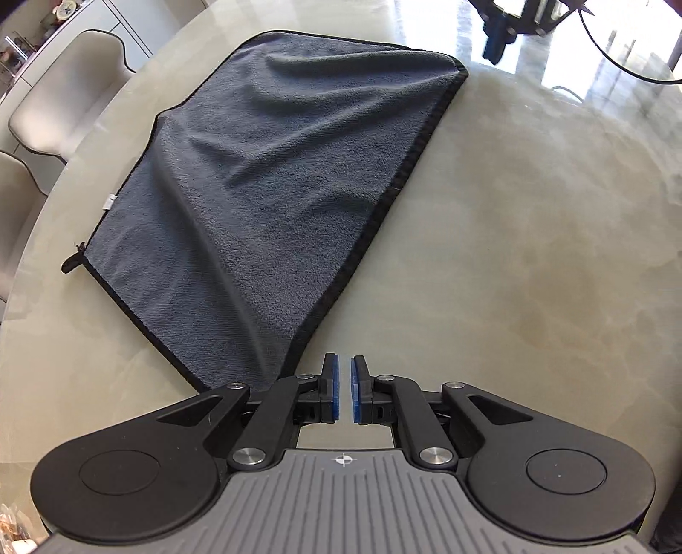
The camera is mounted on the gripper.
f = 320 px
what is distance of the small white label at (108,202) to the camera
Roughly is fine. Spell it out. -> ten inches
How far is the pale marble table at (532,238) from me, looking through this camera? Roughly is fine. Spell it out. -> seven inches
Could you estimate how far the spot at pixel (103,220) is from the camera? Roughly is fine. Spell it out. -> ten inches
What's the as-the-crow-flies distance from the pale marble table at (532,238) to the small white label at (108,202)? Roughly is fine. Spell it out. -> fifteen inches
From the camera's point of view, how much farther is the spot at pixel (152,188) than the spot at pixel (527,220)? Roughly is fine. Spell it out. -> three inches
